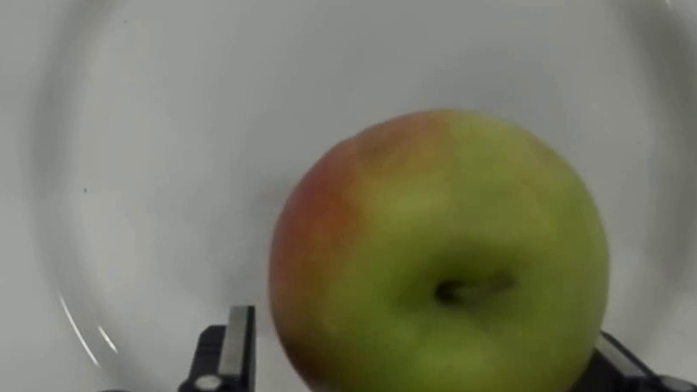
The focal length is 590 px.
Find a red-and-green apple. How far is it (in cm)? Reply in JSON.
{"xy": [438, 281], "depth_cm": 12.0}
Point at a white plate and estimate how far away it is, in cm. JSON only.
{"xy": [116, 91], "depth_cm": 17.0}
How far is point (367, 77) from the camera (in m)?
0.164
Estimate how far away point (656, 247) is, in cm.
16.0
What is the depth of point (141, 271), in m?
0.176
